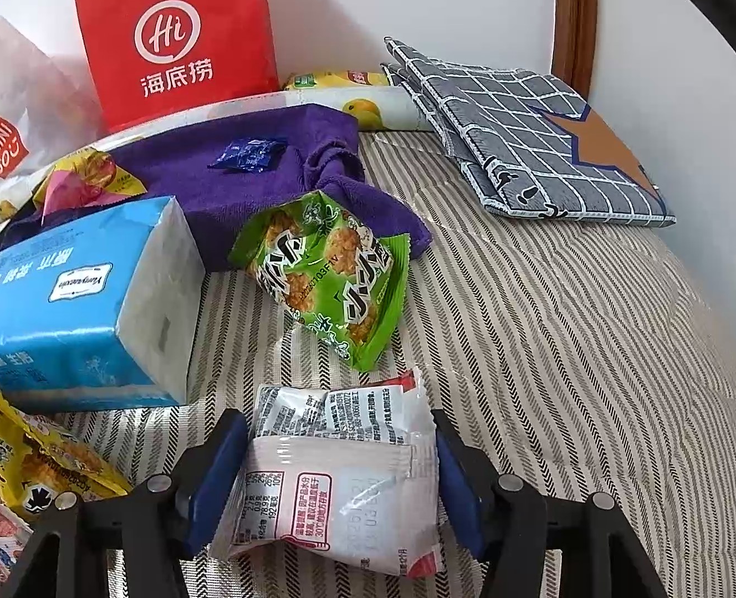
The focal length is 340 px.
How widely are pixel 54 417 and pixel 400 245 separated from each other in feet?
0.649

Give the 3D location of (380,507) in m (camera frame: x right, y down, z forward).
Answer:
(0.005, 0.059, 0.085)

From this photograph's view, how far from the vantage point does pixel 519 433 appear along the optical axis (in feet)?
0.389

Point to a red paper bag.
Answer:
(179, 39)

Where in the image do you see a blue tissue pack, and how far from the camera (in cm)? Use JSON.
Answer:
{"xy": [73, 305], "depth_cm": 8.3}

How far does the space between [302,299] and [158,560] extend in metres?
0.107

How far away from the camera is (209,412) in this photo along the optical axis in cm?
12.0

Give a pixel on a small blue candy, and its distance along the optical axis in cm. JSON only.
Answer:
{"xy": [251, 153], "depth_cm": 25.7}

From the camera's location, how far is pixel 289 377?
134mm

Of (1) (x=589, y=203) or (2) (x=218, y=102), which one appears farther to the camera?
(2) (x=218, y=102)

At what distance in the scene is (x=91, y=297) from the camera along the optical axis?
0.280 feet

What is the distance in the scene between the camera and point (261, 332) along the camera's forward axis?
0.495ft

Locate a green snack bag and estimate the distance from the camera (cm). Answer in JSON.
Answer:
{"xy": [328, 277], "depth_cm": 13.0}

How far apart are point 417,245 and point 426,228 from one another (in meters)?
0.020

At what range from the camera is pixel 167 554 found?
0.143ft

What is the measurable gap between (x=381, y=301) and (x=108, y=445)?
0.135 metres

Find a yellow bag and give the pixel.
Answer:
(46, 454)

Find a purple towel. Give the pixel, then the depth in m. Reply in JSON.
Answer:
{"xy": [240, 183], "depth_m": 0.247}

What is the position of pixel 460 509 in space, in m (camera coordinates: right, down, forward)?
(0.026, 0.053, 0.074)

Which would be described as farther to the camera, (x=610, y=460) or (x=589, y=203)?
(x=589, y=203)

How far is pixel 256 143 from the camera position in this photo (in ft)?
0.877

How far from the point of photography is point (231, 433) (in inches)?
3.56

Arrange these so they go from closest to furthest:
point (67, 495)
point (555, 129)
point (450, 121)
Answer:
point (67, 495) → point (450, 121) → point (555, 129)
